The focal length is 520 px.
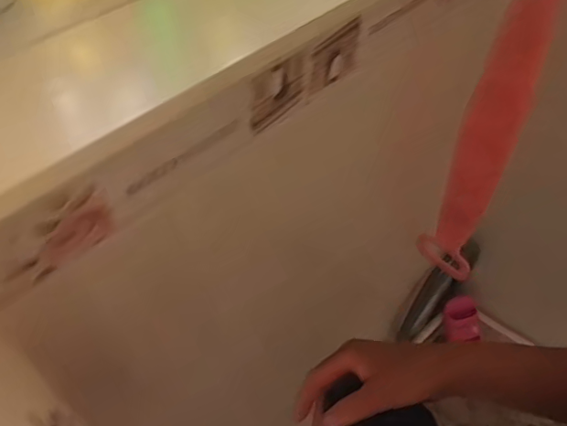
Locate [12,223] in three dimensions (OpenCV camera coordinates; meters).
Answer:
(-0.178, 0.007, 0.337)

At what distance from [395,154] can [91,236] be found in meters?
0.66

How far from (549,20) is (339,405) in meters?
0.50

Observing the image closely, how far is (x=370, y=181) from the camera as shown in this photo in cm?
100.7

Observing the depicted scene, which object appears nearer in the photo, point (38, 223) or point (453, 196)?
point (38, 223)

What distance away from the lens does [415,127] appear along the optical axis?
867 mm

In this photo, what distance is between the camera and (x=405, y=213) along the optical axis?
995mm

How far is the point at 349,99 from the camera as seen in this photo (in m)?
0.94

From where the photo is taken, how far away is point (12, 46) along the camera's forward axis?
0.975 ft

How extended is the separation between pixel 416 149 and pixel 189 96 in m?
0.70

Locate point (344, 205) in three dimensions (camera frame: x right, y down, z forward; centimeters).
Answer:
(12.7, -1.8, 107.7)

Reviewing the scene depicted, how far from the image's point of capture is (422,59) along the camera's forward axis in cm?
77.4

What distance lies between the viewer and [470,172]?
83.2 centimetres

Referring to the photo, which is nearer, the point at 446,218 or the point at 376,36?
the point at 376,36

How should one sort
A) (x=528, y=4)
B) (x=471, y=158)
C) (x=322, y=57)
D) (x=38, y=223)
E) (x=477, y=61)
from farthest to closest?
(x=471, y=158)
(x=477, y=61)
(x=528, y=4)
(x=322, y=57)
(x=38, y=223)

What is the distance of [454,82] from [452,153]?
0.435ft

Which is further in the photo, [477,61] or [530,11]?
[477,61]

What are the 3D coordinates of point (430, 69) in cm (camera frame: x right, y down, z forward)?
(22.0, -21.5, 77.3)

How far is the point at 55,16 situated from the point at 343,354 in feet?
1.11

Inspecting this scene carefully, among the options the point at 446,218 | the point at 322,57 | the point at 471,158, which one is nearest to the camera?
the point at 322,57

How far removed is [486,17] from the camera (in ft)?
2.19

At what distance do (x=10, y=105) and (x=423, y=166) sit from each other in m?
0.72

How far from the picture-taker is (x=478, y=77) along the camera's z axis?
0.71 meters
